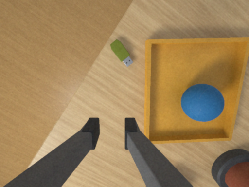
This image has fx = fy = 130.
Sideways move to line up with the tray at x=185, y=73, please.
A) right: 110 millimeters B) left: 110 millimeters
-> A)
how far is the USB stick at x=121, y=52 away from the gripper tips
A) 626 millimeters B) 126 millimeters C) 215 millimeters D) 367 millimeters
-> B)
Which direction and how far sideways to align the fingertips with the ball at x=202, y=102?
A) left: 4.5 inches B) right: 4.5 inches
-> B)
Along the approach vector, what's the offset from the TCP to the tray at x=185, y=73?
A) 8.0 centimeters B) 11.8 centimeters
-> B)
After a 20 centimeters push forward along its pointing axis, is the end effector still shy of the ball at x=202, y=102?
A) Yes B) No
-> B)
